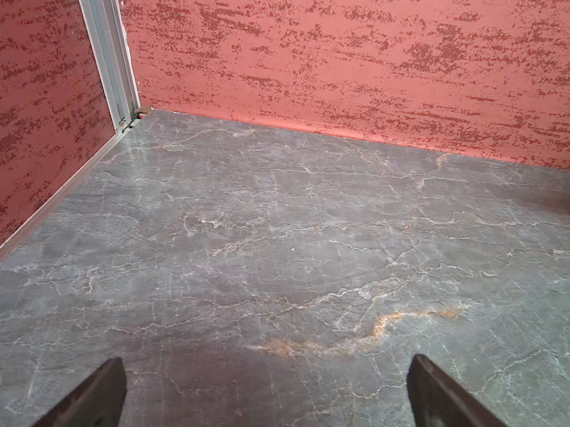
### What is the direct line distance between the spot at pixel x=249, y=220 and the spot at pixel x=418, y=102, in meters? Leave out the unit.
0.299

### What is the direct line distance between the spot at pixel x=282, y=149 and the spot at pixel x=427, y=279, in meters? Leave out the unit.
0.222

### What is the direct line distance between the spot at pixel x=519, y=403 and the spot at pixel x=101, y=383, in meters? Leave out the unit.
0.247

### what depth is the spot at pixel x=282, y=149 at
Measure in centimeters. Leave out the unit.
38.2

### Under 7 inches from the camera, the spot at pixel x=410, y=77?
Nope

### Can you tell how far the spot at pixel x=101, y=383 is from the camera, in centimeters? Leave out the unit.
7.9

